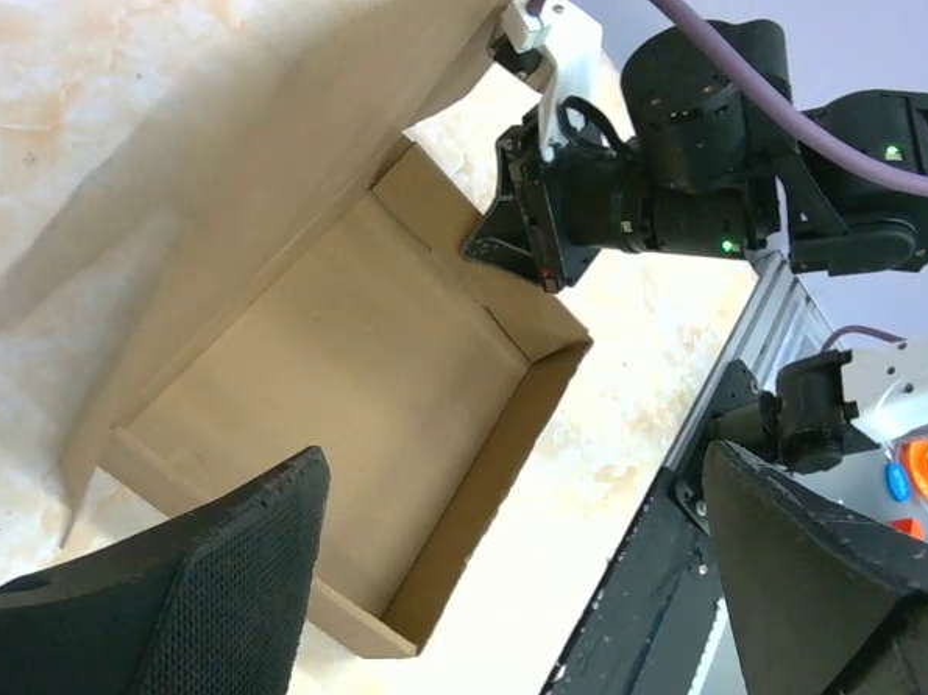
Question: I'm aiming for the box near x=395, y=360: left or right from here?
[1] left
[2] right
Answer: 1

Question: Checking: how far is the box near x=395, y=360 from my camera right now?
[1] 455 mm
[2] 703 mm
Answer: 1

